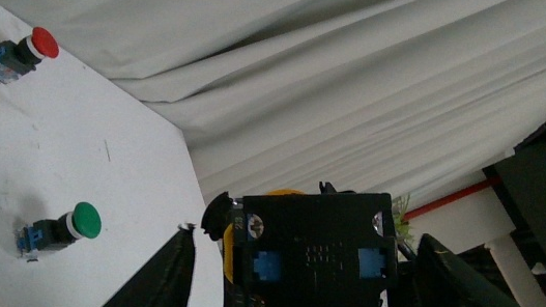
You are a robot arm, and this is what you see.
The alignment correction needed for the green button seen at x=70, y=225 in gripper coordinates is 0.194m left and 0.197m down.
